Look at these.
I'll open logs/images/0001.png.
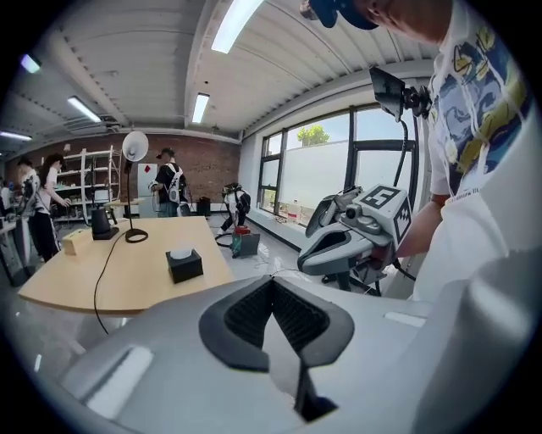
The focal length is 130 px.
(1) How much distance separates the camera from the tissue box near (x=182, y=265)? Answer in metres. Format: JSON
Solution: {"result_m": 0.38}
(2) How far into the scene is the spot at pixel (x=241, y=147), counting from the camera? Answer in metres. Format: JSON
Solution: {"result_m": 4.30}
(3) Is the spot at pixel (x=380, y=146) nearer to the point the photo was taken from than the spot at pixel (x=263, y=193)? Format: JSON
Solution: {"result": true}
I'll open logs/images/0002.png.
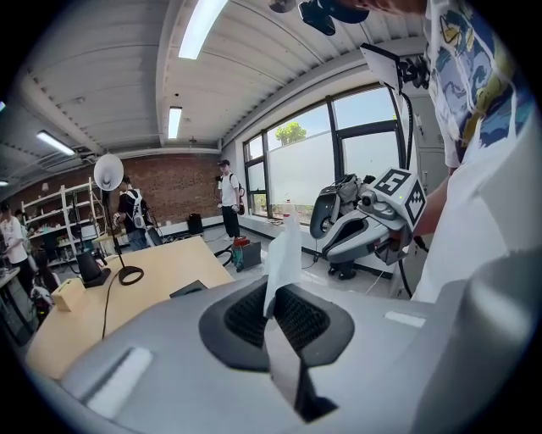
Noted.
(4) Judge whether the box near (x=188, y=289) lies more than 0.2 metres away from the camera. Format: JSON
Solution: {"result": true}
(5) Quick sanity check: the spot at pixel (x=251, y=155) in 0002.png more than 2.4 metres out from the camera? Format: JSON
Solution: {"result": true}
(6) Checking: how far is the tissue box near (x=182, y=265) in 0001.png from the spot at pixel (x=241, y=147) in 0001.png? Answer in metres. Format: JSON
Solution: {"result_m": 4.82}
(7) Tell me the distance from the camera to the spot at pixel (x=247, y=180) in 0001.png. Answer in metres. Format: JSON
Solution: {"result_m": 3.94}
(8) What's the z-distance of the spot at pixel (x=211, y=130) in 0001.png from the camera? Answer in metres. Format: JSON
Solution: {"result_m": 3.52}
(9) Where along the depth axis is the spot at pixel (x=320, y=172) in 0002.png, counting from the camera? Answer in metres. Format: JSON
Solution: {"result_m": 2.03}
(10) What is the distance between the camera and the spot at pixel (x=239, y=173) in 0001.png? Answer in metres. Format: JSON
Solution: {"result_m": 4.48}
